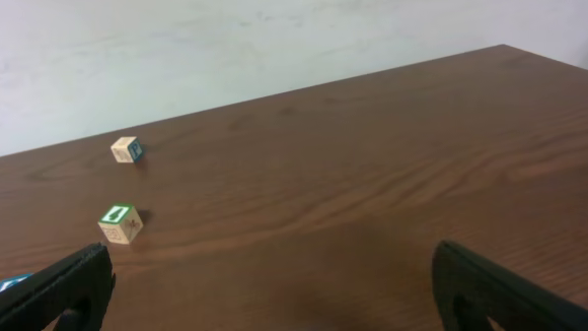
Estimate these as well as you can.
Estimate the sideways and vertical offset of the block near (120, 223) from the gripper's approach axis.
The gripper should go 16 centimetres to the left and 15 centimetres down.
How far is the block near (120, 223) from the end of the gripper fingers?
The gap is 30 centimetres.
